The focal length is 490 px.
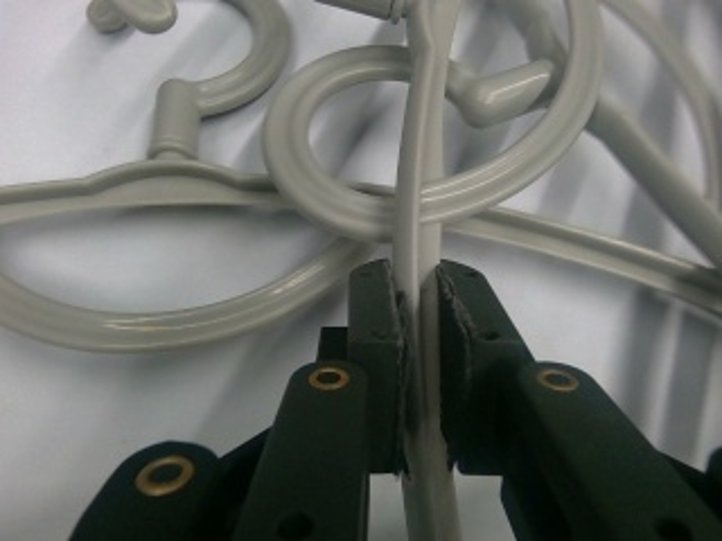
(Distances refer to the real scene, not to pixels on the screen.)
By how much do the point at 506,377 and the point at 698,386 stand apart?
0.315 ft

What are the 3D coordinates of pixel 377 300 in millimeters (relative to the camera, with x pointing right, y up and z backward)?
(3, -5, -86)

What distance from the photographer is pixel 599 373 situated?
0.436ft

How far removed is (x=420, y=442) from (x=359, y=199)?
47 mm

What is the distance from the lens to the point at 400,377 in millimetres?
76

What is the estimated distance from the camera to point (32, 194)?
0.430 feet

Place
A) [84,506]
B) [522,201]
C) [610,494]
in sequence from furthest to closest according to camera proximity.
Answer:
1. [522,201]
2. [84,506]
3. [610,494]

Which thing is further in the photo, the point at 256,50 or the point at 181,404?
the point at 256,50

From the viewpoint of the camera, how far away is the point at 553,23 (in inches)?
5.27

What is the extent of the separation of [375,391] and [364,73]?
0.079 meters

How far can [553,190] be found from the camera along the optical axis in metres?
0.152

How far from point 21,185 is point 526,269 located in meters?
0.141

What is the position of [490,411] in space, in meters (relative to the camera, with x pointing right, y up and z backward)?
(0.020, -0.021, -0.074)

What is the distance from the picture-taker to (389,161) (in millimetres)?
151

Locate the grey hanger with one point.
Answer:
[416, 190]

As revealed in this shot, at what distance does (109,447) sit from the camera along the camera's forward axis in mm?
120

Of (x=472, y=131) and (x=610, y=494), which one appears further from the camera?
(x=472, y=131)

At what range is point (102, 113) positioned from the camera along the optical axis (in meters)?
0.152
